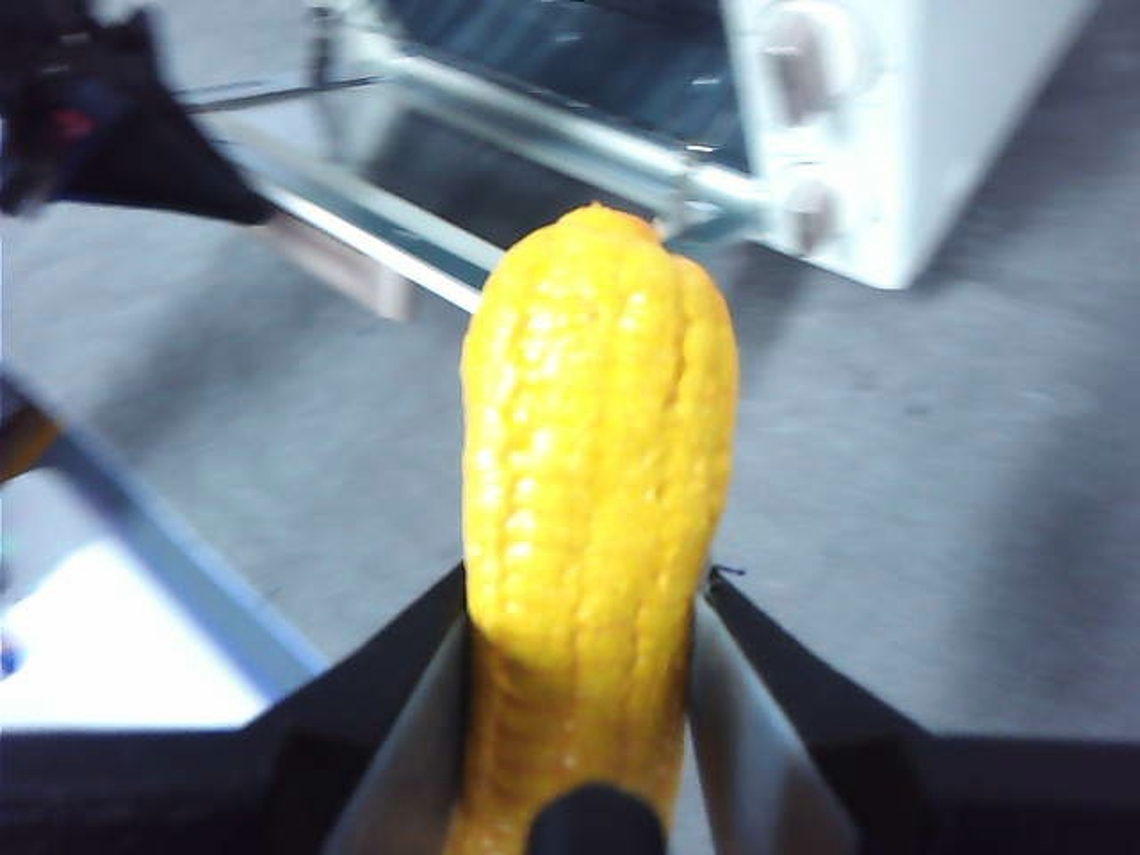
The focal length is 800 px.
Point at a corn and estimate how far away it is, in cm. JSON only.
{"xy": [597, 535], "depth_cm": 10.0}
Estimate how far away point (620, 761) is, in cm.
10.6
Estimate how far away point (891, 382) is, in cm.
36.9
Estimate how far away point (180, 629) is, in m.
0.425
